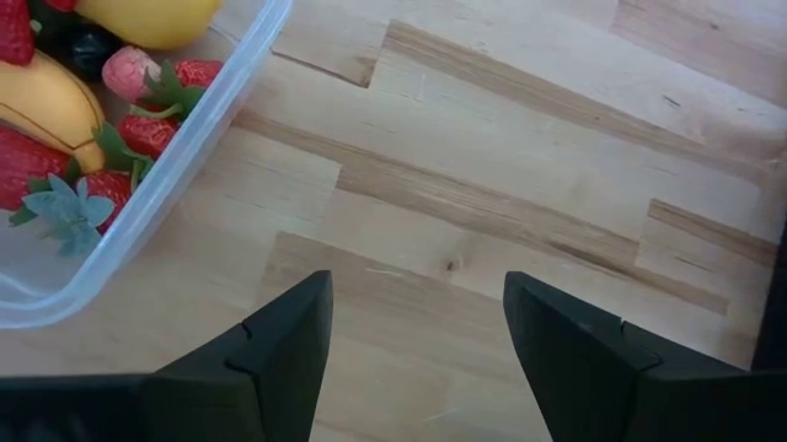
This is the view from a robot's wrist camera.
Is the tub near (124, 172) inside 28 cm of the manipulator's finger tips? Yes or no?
yes

